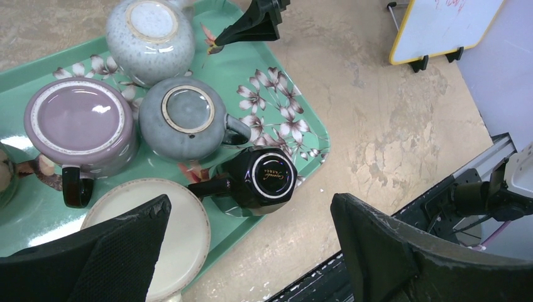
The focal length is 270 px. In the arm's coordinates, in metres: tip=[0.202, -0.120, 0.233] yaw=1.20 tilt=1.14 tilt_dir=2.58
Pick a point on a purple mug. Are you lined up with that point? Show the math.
Purple mug: pixel (78, 117)
Where the gripper would land if lowered straight down: (194, 215)
Error right in the image ≈ -0.122 m
Error up in the image ≈ 0.078 m
Image right, in the arm's axes = (cos(yaw), sin(yaw)) = (cos(1.20), sin(1.20)) = (0.362, 0.932)
Image up, in the arm's axes = (-sin(yaw), cos(yaw)) = (-0.932, 0.362)
Move = error right × image right + error up × image up = -0.122 × (0.362, 0.932) + 0.078 × (-0.932, 0.362) = (-0.117, -0.085) m
Goal = tip + move = (0.202, -0.120) + (-0.117, -0.085) = (0.085, -0.205) m
Length of the move = √((-0.117)² + (-0.085)²) = 0.145 m
Lined up (within 0.02 m)? 0.145 ≥ 0.02, so no
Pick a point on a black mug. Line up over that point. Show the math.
Black mug: pixel (249, 188)
Where the gripper would land if lowered straight down: (194, 215)
Error right in the image ≈ 0.035 m
Error up in the image ≈ 0.023 m
Image right, in the arm's axes = (cos(yaw), sin(yaw)) = (cos(1.20), sin(1.20)) = (0.362, 0.932)
Image up, in the arm's axes = (-sin(yaw), cos(yaw)) = (-0.932, 0.362)
Move = error right × image right + error up × image up = 0.035 × (0.362, 0.932) + 0.023 × (-0.932, 0.362) = (-0.009, 0.041) m
Goal = tip + move = (0.202, -0.120) + (-0.009, 0.041) = (0.193, -0.079) m
Length of the move = √((-0.009)² + 0.041²) = 0.042 m
Lined up before the move (within 0.02 m)? 0.042 ≥ 0.02, so no
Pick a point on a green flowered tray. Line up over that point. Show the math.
Green flowered tray: pixel (243, 72)
Where the gripper would land if lowered straight down: (194, 215)
Error right in the image ≈ 0.056 m
Error up in the image ≈ 0.218 m
Image right, in the arm's axes = (cos(yaw), sin(yaw)) = (cos(1.20), sin(1.20)) = (0.362, 0.932)
Image up, in the arm's axes = (-sin(yaw), cos(yaw)) = (-0.932, 0.362)
Move = error right × image right + error up × image up = 0.056 × (0.362, 0.932) + 0.218 × (-0.932, 0.362) = (-0.183, 0.131) m
Goal = tip + move = (0.202, -0.120) + (-0.183, 0.131) = (0.019, 0.011) m
Length of the move = √((-0.183)² + 0.131²) = 0.225 m
Lined up before the move (within 0.02 m)? 0.225 ≥ 0.02, so no
